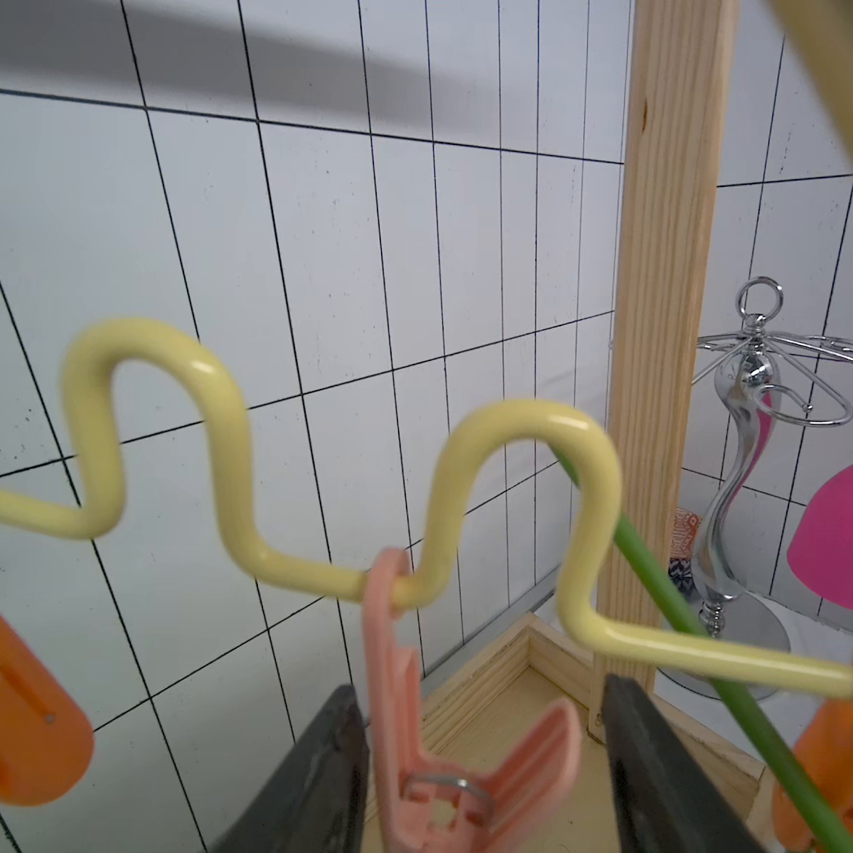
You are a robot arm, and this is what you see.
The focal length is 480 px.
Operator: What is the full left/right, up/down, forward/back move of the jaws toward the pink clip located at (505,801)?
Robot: Seen from the gripper's frame, the fingertips reach the pink clip located at (505,801) by moving 6 mm to the right, 7 mm down and 14 mm back.
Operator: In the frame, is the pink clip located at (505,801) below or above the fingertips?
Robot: In the frame, the pink clip located at (505,801) is below the fingertips.
